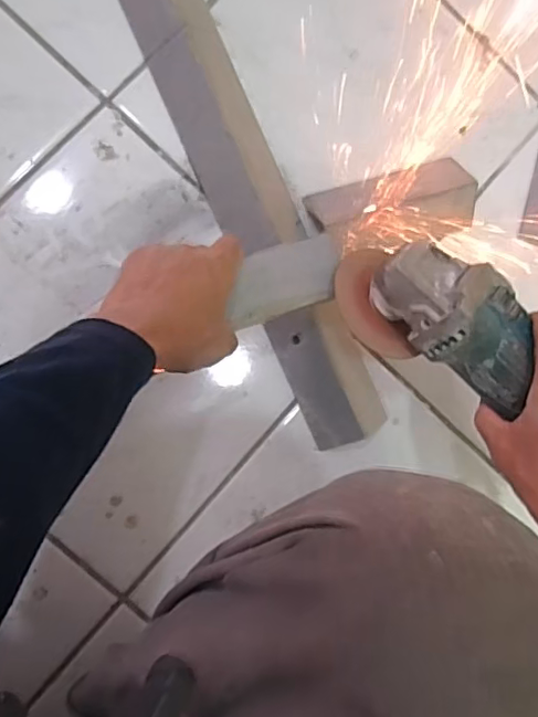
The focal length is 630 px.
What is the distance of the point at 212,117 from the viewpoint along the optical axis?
1.727 ft

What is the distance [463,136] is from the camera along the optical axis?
598 millimetres

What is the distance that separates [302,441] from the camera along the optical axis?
572 mm

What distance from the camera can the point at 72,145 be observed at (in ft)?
1.78

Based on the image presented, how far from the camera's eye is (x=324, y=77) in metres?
0.57

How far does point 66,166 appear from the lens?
21.34 inches

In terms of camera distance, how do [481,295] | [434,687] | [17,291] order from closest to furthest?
[434,687] < [481,295] < [17,291]

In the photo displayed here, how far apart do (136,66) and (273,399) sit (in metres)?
0.32

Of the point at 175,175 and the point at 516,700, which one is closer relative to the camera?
the point at 516,700

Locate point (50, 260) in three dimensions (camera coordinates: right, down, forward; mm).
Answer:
(-186, -84, 540)

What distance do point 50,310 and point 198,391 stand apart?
14.0 centimetres

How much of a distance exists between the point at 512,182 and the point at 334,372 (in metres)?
0.27

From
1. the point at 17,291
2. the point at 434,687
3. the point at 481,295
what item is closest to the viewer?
the point at 434,687

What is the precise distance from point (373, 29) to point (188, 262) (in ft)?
1.06

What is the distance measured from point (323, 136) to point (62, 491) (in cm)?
39.7

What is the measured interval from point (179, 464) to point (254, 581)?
34.7 cm

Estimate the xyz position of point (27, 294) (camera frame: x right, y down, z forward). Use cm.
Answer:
(-20.2, -5.4, 53.2)

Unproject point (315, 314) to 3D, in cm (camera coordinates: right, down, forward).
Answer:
(3.9, -3.8, 53.4)

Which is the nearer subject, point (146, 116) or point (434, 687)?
point (434, 687)

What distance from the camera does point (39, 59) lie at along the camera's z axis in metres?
0.54

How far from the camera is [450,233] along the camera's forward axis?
586 mm

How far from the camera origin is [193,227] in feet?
1.82

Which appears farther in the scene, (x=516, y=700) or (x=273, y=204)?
(x=273, y=204)
